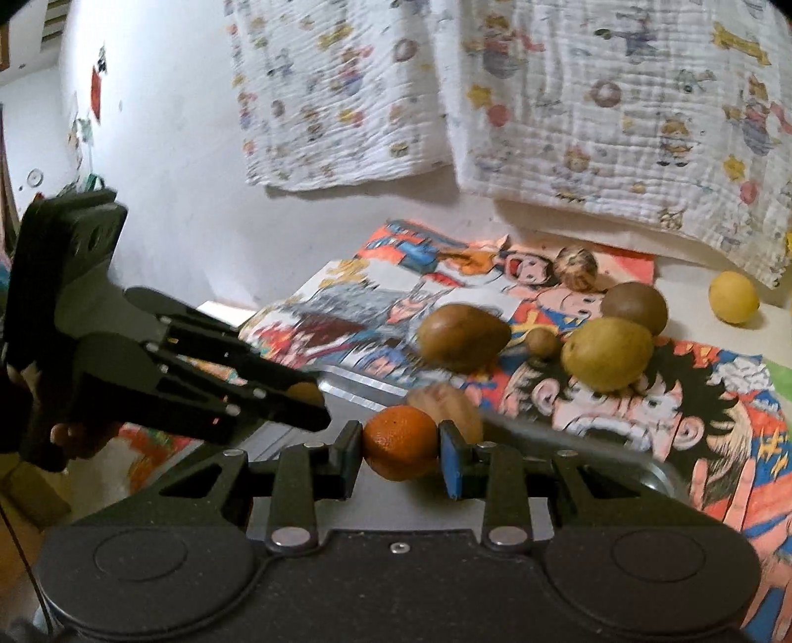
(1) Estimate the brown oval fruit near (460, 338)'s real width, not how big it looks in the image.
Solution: 65 mm
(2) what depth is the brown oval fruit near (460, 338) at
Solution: 271 mm
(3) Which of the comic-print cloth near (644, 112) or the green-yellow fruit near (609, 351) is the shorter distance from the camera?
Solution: the green-yellow fruit
